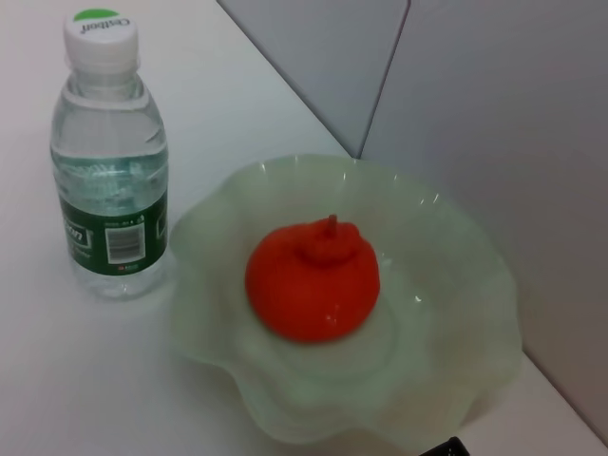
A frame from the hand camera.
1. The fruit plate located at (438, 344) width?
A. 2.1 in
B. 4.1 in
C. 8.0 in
C
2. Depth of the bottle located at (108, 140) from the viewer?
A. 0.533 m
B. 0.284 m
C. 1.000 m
B
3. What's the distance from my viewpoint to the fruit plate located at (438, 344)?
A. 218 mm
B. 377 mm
B
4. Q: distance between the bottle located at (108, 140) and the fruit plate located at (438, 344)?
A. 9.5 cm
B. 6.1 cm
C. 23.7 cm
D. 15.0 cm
C
